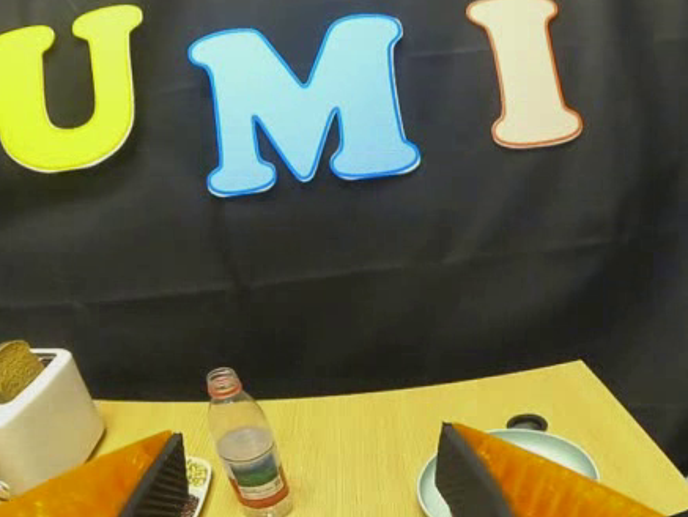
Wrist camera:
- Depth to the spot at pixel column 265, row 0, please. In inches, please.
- 29.0 in or so.
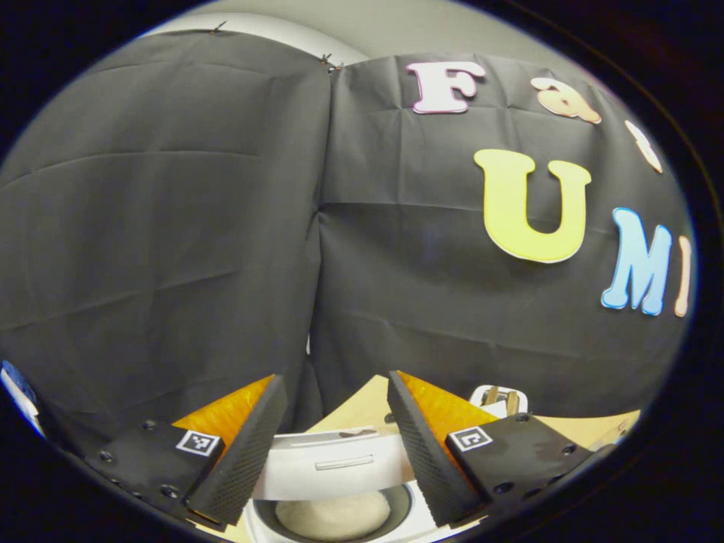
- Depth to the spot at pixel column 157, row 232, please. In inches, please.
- 15.6 in or so.
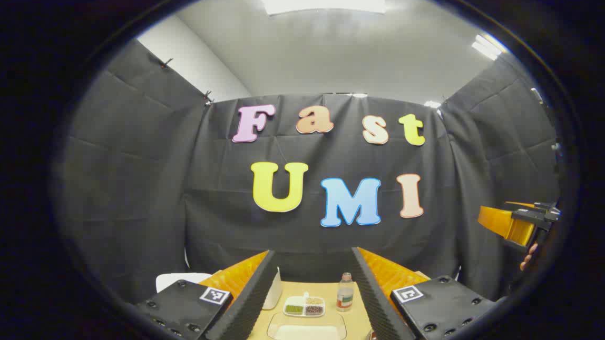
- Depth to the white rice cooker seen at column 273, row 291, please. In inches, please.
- 20.3 in or so.
